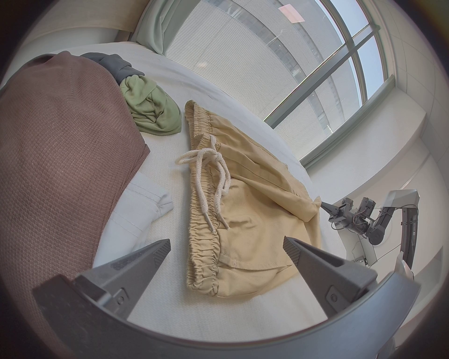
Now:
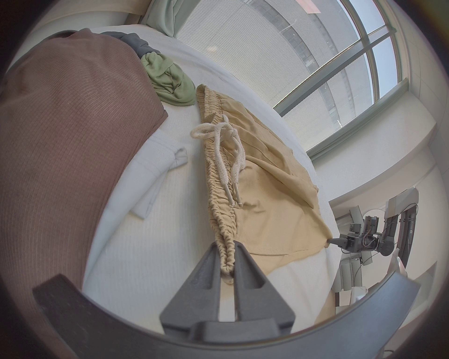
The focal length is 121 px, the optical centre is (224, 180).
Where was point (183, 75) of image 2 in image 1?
[166, 100]
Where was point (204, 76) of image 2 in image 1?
[192, 95]
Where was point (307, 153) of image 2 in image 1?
[300, 162]
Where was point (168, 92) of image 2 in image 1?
[150, 121]
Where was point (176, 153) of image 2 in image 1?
[159, 201]
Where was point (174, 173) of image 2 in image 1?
[159, 224]
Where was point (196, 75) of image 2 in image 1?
[183, 94]
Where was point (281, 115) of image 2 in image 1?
[272, 127]
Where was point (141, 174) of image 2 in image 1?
[120, 236]
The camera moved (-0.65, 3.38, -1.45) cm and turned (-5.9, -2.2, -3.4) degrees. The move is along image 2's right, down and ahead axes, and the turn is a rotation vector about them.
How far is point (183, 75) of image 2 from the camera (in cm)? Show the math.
Match in image 1: (166, 100)
Lens distortion: too large to triangulate
Depth: about 16.0 cm
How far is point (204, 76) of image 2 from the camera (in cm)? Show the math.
Match in image 1: (192, 95)
Lens distortion: too large to triangulate
Depth: about 30.9 cm
